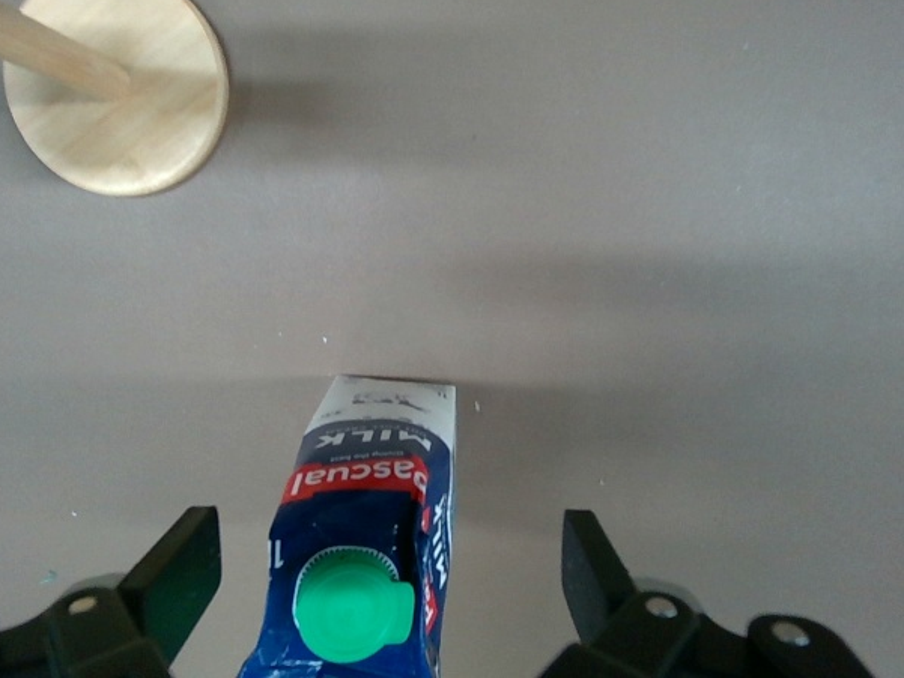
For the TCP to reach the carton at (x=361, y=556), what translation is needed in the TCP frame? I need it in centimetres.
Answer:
0.9 centimetres to the left, 0.8 centimetres down and 0.9 centimetres forward
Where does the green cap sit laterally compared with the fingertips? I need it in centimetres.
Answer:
1.4 centimetres to the left
